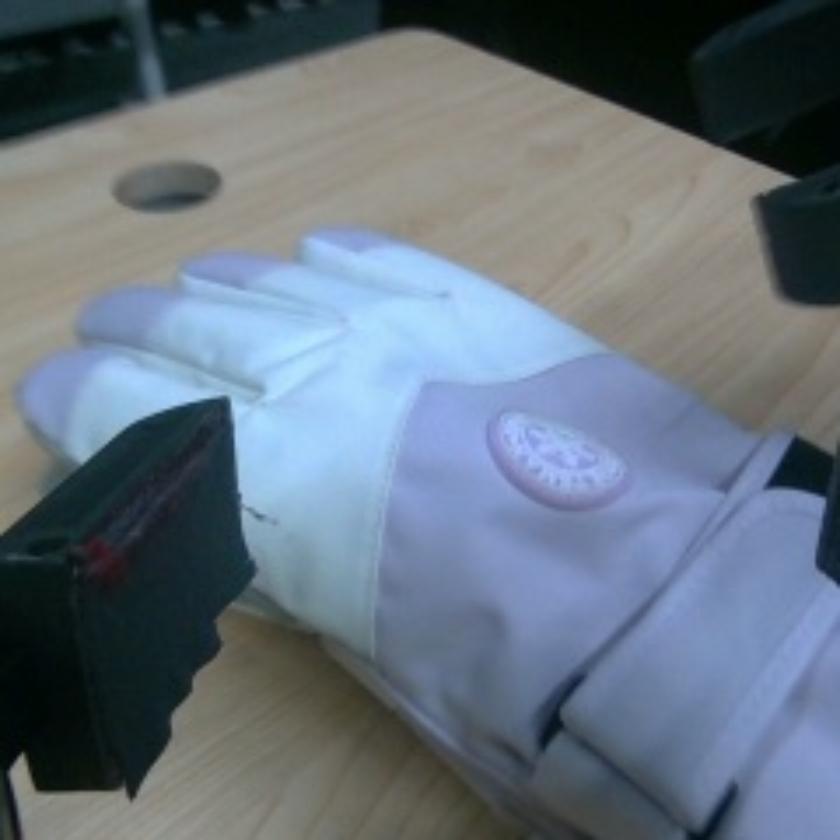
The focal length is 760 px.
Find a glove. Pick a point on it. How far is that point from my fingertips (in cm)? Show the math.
Where the fingertips would meet: at (527, 470), depth ≈ 11.4 cm
Glove: at (526, 537), depth ≈ 14.4 cm
Forward = object depth − fingertip depth = 14.4 − 11.4 = 3.0 cm
Right of the fingertips ≈ 0.3 cm
Down from the fingertips ≈ 1.5 cm
Total distance = √(forward² + right² + down²) = √(3.0² + 0.3² + 1.5²) = 3.4 cm
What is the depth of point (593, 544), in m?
0.144
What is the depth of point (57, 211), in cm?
34.1
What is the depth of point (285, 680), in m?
0.194
